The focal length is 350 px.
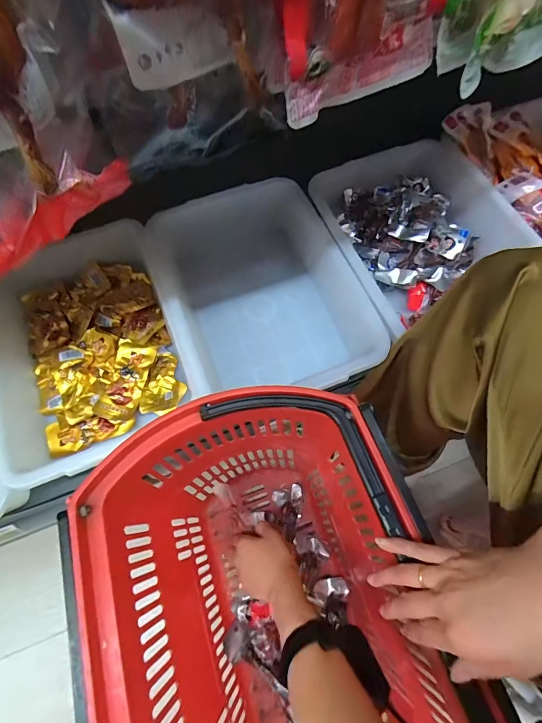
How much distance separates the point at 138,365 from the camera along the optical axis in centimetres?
57.4

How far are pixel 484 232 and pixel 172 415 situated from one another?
0.61m

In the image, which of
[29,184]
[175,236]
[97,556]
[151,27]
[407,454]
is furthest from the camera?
[175,236]

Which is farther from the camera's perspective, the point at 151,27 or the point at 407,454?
the point at 407,454

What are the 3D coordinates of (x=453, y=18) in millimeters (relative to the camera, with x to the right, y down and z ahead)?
(139, -262, 270)

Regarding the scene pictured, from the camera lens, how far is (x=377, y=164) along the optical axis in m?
0.66

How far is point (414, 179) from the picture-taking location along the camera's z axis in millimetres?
681

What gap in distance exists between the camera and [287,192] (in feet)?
2.10

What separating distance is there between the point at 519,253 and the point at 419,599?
0.34 meters

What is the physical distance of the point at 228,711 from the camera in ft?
1.50

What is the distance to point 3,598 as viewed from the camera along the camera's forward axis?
0.66 metres

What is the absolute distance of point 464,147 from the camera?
62.8cm

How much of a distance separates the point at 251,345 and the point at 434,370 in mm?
290

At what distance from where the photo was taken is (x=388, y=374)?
0.54 m

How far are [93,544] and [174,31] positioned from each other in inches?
16.90

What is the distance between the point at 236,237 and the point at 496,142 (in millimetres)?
503

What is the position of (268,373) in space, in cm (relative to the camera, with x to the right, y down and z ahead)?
(-0.4, 1.9, 58.4)

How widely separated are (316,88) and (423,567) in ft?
1.34

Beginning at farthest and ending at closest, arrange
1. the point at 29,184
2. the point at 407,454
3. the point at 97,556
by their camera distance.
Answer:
the point at 407,454 → the point at 97,556 → the point at 29,184

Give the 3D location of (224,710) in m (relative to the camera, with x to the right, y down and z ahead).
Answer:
(-0.060, 0.449, 0.456)

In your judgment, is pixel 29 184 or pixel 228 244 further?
pixel 228 244

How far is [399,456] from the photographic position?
1.852 ft

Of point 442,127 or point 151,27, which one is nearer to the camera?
point 151,27
